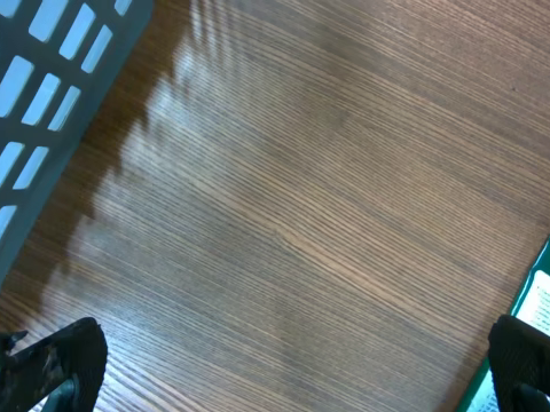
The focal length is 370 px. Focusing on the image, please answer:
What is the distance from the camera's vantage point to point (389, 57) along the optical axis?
25.3 centimetres

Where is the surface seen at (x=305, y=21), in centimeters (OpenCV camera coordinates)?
(2.1, -12.8, 25.6)

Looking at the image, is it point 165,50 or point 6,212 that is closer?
point 6,212

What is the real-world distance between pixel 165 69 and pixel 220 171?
80mm

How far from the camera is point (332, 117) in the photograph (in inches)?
10.03

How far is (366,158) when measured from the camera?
0.831 feet

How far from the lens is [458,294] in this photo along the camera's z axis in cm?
24.9

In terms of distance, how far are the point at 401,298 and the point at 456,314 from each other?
0.040 meters

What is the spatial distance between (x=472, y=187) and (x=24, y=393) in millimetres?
260

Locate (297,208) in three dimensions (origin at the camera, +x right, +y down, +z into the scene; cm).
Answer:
(1.6, 0.2, 25.6)

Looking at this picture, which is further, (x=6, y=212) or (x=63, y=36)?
(x=6, y=212)

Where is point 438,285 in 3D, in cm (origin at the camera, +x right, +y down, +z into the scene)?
(11.3, 5.5, 25.0)

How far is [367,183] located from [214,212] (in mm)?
107

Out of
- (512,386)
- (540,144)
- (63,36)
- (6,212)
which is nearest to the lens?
(512,386)

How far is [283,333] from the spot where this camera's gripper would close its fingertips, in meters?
0.170

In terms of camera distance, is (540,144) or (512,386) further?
(540,144)

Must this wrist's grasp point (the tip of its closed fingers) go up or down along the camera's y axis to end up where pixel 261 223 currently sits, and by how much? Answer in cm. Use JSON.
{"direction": "up", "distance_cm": 2.2}

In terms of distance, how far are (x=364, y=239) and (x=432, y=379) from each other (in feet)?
0.356

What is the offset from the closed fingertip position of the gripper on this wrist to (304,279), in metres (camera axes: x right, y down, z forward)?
(0.015, 0.017, 0.160)

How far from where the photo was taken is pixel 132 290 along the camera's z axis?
0.860 feet

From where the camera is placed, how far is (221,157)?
0.259 meters

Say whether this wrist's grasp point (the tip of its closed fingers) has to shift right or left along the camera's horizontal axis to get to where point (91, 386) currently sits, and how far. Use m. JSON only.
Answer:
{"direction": "left", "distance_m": 0.050}

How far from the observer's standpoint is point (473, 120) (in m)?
0.249

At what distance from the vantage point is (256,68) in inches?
10.15

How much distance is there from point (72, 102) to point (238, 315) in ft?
0.552

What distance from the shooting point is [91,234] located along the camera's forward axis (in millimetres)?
264

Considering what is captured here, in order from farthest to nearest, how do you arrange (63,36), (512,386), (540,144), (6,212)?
(540,144)
(6,212)
(63,36)
(512,386)
